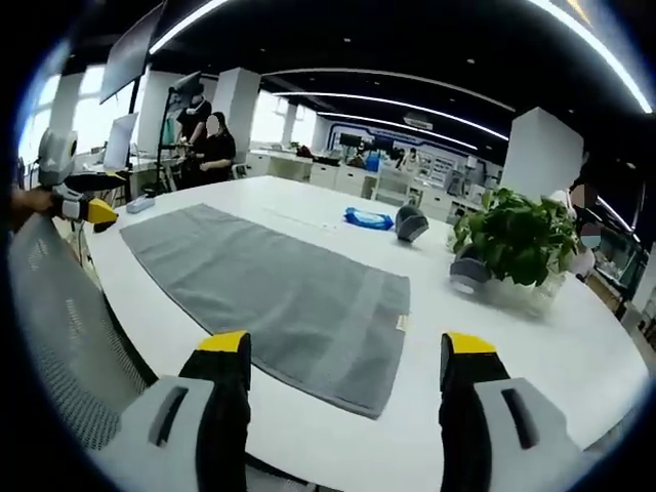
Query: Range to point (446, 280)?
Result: Approximately 0.497 metres.
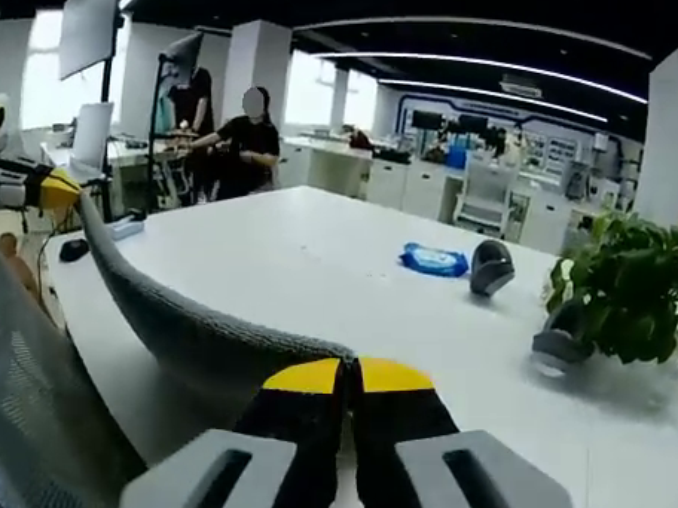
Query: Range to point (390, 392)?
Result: Approximately 0.084 metres.
